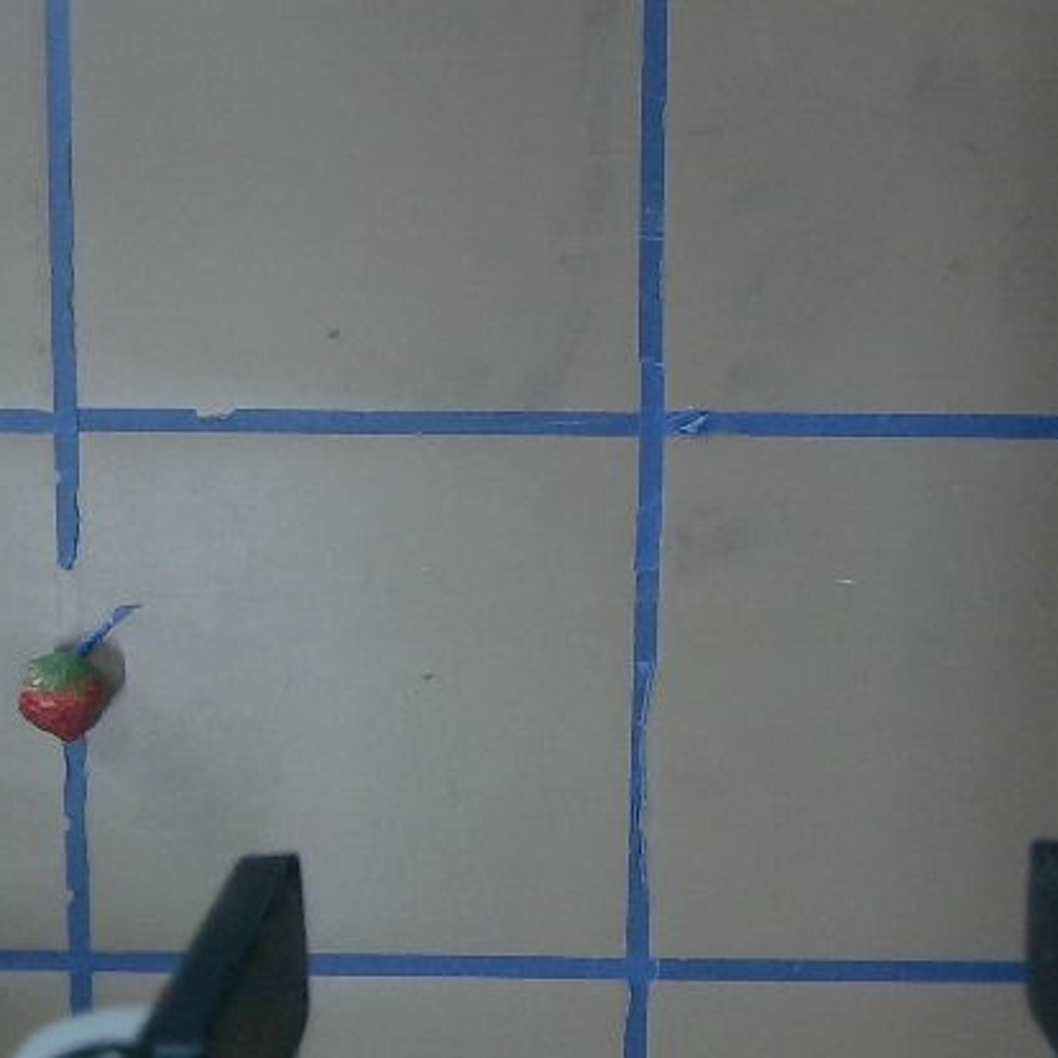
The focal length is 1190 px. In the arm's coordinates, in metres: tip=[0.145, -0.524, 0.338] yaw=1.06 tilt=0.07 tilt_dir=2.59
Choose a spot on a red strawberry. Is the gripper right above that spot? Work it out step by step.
Red strawberry: pixel (67, 688)
Going straight down, the gripper lands at: (604, 561)
Error right in the image ≈ -0.219 m
Error up in the image ≈ -0.043 m
Image right, in the arm's axes = (cos(yaw), sin(yaw)) = (cos(1.06), sin(1.06)) = (0.489, 0.872)
Image up, in the arm's axes = (-sin(yaw), cos(yaw)) = (-0.872, 0.489)
Move = error right × image right + error up × image up = -0.219 × (0.489, 0.872) + (-0.043) × (-0.872, 0.489) = (-0.070, -0.212) m
Goal = tip + move = (0.145, -0.524) + (-0.070, -0.212) = (0.075, -0.736) m
Distance to move = √((-0.070)² + (-0.212)²) = 0.223 m
Lined up (within 0.02 m)? 0.223 ≥ 0.02, so no
